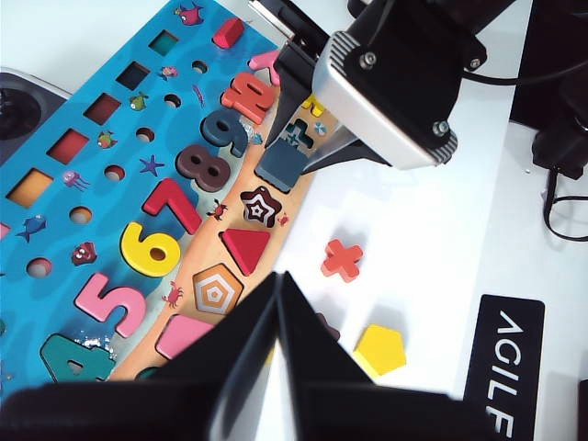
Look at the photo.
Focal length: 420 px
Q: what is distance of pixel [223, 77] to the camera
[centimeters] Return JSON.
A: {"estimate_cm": 34.7}
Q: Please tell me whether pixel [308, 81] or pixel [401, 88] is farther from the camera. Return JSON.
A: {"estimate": "pixel [308, 81]"}
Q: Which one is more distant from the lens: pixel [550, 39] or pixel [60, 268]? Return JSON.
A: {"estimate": "pixel [550, 39]"}
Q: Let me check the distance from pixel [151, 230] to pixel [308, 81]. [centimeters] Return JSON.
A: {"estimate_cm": 13.9}
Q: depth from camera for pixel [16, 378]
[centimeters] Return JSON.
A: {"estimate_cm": 21.7}
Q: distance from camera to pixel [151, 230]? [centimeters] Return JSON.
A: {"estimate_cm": 27.4}
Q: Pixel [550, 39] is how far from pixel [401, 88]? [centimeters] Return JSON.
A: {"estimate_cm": 52.3}
